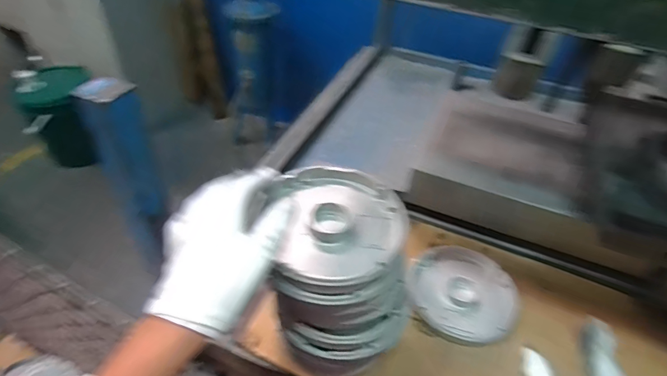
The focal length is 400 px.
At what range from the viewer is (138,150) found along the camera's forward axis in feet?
7.272

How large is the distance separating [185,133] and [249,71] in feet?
2.695

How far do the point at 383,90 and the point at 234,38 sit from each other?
2.802 ft

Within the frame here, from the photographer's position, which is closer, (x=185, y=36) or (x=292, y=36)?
(x=292, y=36)

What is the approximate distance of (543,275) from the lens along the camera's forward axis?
1.860 ft

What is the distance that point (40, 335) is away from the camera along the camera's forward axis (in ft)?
3.819

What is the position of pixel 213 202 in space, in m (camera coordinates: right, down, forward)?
(-0.102, 0.013, 0.344)

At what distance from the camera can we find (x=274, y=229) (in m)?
0.316

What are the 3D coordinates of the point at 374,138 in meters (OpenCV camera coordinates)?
(0.105, -0.126, 1.028)

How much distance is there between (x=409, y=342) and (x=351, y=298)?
19.5cm

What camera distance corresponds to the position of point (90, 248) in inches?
84.16

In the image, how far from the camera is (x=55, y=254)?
199.5 cm

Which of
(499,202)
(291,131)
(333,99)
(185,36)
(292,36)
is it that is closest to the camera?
(499,202)

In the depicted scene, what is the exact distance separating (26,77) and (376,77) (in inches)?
54.59

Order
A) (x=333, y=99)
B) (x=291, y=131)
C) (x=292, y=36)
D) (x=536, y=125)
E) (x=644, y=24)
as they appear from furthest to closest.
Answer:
(x=292, y=36), (x=333, y=99), (x=291, y=131), (x=536, y=125), (x=644, y=24)

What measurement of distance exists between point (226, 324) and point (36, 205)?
200.0cm

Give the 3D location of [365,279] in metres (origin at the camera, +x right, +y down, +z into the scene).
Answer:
(0.027, 0.077, 0.342)

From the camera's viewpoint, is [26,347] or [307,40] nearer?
[26,347]

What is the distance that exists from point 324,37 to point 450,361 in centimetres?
160.4

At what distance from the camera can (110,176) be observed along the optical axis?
209.2cm

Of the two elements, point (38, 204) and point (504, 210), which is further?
point (38, 204)

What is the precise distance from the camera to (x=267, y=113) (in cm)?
193.9

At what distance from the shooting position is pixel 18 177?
169.9cm
